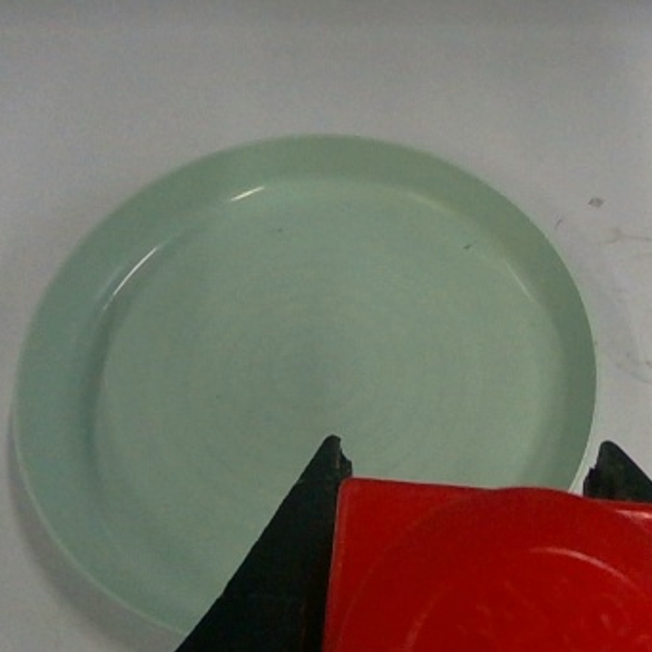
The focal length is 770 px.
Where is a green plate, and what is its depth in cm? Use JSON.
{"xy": [297, 291], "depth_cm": 27.8}
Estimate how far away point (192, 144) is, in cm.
32.5
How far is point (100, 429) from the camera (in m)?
0.24
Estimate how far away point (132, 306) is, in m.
0.27
